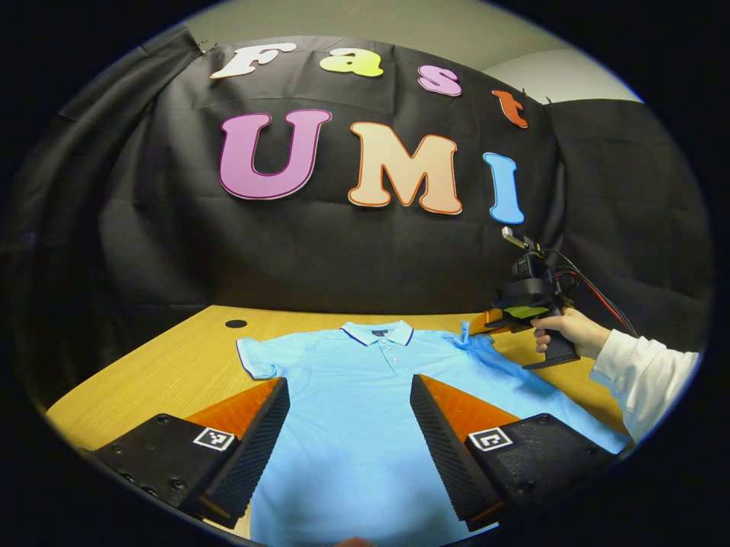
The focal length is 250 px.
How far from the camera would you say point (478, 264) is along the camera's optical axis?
68.9 cm

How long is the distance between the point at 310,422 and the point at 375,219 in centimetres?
54.4

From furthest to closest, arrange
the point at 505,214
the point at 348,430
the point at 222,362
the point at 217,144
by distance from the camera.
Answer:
the point at 505,214 → the point at 217,144 → the point at 222,362 → the point at 348,430

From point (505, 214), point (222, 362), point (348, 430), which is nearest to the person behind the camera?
point (348, 430)

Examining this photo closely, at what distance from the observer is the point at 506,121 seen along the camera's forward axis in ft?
2.08

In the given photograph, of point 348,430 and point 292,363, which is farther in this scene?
point 292,363

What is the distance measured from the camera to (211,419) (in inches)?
3.02

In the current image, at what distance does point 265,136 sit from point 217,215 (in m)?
0.28

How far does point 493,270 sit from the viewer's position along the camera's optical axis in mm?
694

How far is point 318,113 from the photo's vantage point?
544 mm

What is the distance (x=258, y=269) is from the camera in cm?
60.7

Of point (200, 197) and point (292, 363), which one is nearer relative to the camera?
point (292, 363)

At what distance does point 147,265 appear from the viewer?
0.51 metres

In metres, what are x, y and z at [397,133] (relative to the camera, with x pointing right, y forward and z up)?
(0.099, 0.595, 0.463)

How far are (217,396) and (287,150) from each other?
0.64 m

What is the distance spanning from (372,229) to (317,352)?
37.6 centimetres

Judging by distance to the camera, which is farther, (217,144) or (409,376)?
(217,144)

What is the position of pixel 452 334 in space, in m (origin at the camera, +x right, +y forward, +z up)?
(0.200, 0.514, -0.157)

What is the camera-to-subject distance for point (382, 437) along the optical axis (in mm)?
210

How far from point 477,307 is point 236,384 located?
71.0cm

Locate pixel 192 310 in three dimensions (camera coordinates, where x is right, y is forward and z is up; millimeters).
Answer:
(-505, 579, -121)

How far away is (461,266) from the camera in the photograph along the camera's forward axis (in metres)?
0.69

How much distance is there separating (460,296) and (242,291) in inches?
25.20
